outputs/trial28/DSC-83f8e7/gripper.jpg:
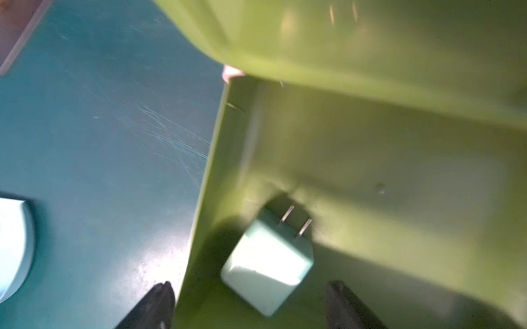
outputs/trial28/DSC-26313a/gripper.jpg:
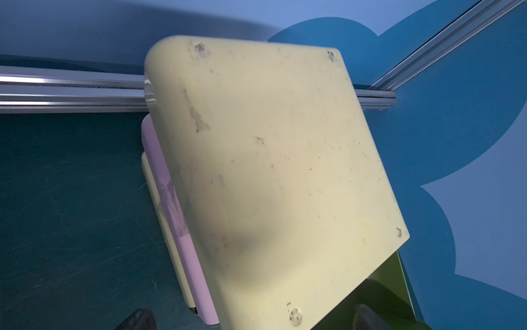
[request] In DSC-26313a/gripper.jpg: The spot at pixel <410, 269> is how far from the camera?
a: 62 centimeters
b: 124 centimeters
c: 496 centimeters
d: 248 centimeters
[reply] a
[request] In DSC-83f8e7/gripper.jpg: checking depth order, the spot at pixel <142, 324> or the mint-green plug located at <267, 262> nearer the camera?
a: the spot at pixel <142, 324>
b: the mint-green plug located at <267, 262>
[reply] a
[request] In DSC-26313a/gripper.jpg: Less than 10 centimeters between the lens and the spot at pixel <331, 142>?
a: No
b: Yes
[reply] a
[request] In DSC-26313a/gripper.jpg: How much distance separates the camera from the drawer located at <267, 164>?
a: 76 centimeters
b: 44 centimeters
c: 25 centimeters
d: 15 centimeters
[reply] d
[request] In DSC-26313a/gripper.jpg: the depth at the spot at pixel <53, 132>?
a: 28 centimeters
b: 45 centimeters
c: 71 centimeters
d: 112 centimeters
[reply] a
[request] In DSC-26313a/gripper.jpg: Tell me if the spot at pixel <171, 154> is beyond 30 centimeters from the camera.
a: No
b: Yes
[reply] a
